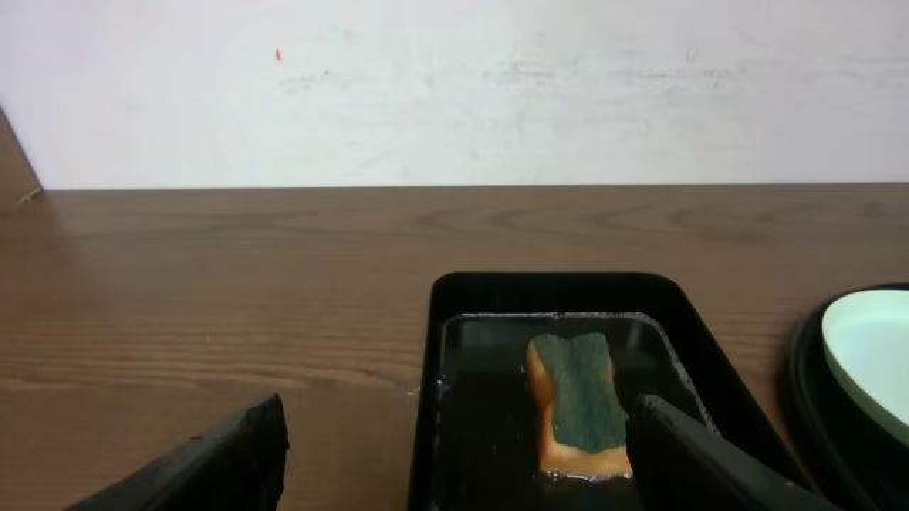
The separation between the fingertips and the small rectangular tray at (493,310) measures 28 centimetres.
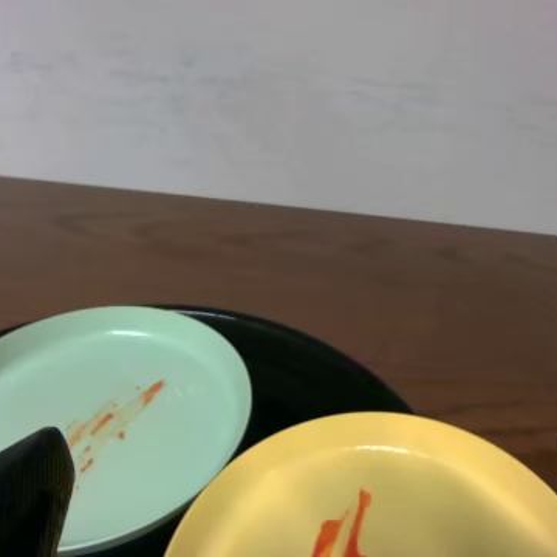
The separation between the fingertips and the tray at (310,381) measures 26 centimetres.
